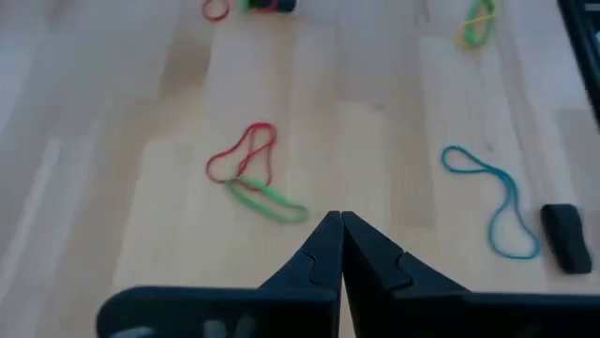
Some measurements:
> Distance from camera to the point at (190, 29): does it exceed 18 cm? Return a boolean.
true
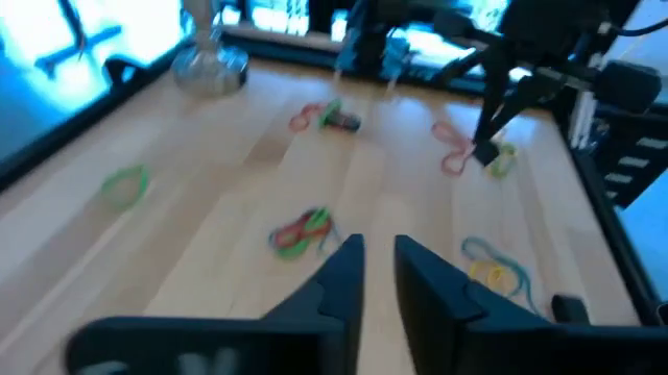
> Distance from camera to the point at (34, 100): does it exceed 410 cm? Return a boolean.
false
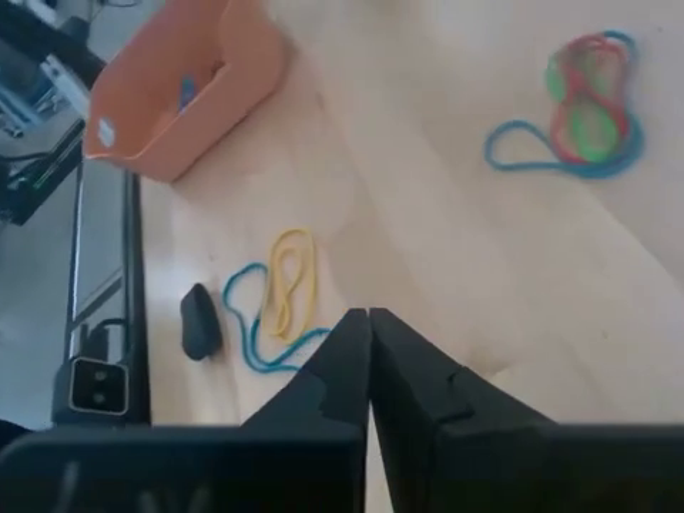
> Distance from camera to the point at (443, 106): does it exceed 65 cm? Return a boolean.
false
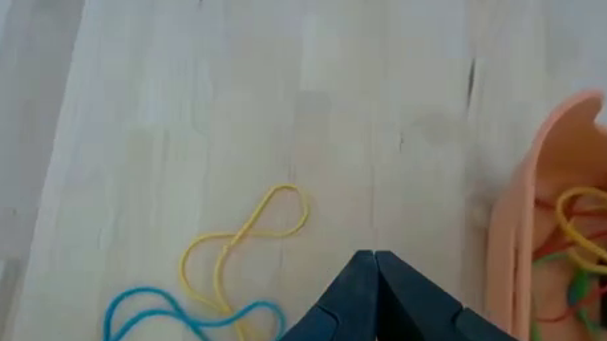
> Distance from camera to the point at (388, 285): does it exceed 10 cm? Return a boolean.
false
